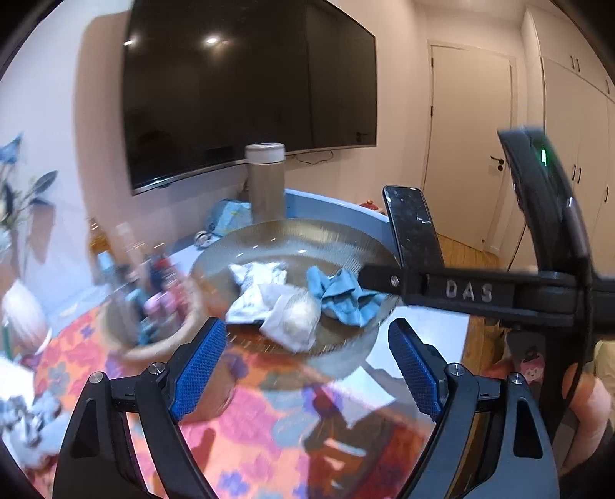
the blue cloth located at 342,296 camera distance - 292 millimeters
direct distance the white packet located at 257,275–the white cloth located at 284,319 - 99 millimeters
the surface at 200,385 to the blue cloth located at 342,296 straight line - 229 millimeters
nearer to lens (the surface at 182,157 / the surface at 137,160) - the surface at 137,160
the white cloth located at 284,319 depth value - 219 millimeters
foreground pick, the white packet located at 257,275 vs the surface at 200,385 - the surface at 200,385
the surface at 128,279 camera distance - 147 millimeters
